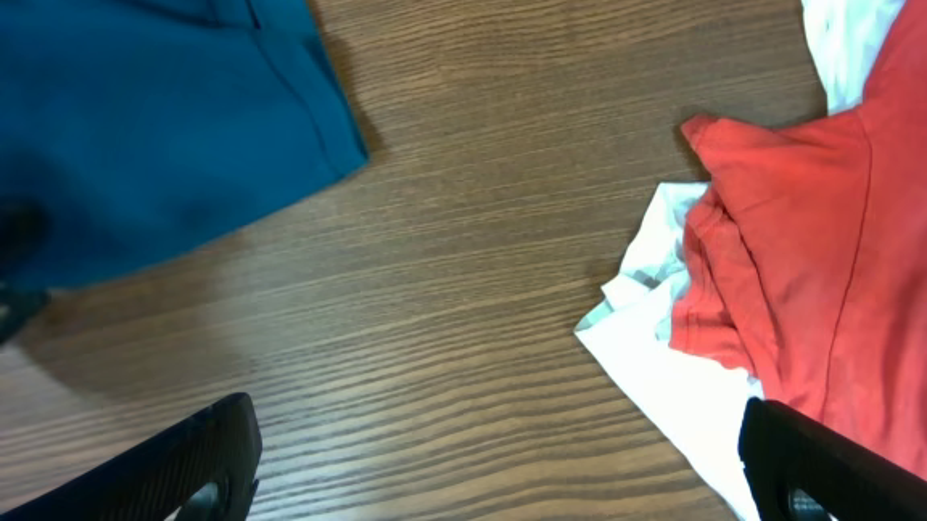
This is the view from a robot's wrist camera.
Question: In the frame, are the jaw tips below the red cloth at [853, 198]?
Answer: yes

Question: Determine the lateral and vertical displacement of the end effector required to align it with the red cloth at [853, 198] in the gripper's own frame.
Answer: right by 7.1 inches / down by 1.1 inches

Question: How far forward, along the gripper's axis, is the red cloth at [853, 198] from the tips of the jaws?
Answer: ~7.3 inches

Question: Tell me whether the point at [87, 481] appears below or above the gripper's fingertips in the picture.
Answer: below

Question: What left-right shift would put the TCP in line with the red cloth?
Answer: right by 7.1 inches

